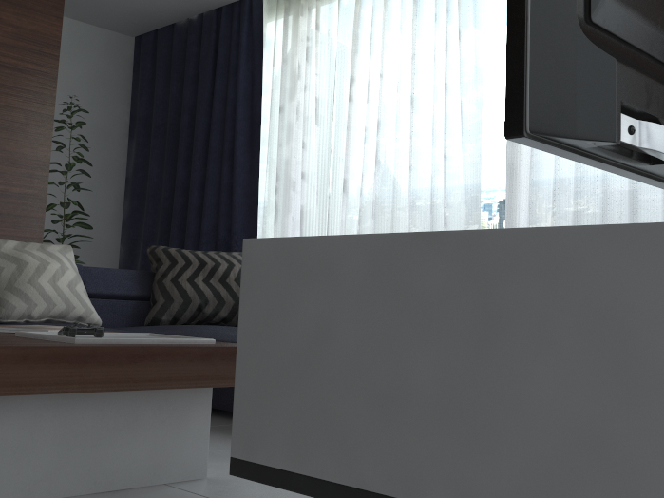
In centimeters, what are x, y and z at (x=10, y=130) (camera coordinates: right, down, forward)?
(-189, -70, 488)

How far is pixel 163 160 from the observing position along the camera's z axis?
6.31m

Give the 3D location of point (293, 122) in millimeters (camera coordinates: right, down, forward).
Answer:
(-256, -832, 5462)

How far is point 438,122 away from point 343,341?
13.3 feet

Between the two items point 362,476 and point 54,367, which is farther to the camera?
point 54,367

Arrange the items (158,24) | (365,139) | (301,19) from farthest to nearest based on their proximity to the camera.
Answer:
(158,24)
(301,19)
(365,139)

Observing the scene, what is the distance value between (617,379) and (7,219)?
4.84 metres

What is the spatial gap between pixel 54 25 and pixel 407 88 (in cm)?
221

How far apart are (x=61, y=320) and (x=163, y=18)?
10.5 feet

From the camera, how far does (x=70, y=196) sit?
6.29m

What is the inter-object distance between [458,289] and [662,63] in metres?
0.39

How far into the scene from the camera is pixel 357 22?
502 cm

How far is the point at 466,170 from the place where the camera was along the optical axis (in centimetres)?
442

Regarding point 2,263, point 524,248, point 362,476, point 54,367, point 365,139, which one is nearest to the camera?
point 524,248

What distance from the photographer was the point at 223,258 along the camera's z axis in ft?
14.8

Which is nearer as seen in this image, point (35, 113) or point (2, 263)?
point (2, 263)

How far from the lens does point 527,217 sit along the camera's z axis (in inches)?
163

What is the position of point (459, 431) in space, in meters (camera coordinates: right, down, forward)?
(0.08, 0.12, 0.57)

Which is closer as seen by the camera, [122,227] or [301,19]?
[301,19]

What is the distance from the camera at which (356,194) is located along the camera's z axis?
16.4 feet

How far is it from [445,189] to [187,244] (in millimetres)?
2186

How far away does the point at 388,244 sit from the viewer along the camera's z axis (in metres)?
0.62

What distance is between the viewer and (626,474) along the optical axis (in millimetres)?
488
